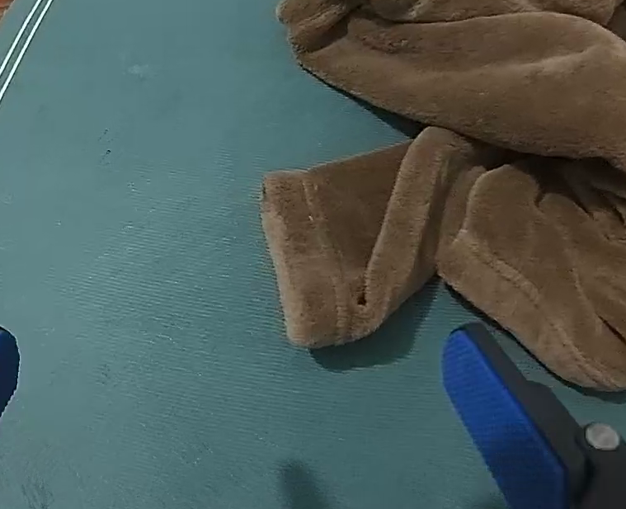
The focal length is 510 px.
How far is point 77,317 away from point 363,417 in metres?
0.159

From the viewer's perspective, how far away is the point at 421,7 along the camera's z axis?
0.281 meters

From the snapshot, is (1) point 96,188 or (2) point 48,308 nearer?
(2) point 48,308

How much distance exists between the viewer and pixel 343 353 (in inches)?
10.33

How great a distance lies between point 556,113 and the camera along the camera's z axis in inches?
9.04

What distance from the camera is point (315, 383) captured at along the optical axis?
25.4 cm

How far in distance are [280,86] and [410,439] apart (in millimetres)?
239

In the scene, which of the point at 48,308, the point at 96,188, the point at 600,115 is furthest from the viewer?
the point at 96,188

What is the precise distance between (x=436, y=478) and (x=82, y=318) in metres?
0.205

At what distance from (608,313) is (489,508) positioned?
0.386 ft

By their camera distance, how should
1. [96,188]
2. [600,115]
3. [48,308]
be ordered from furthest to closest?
[96,188] → [48,308] → [600,115]

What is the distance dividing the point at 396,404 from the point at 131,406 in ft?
0.439

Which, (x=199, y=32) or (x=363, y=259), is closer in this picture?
(x=363, y=259)

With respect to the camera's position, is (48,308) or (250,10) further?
(250,10)

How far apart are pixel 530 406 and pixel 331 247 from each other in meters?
0.177

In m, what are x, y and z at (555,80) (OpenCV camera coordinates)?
(0.128, -0.083, 0.229)

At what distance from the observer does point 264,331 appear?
26.2 cm

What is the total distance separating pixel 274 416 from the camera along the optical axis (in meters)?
0.245

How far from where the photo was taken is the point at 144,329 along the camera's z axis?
254 millimetres

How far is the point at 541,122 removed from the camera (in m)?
0.237

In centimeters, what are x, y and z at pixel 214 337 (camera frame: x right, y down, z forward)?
(-5.0, 4.4, 25.8)

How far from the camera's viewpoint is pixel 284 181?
26.8 centimetres

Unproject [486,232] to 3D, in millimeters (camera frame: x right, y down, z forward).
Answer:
(91, -9, 256)
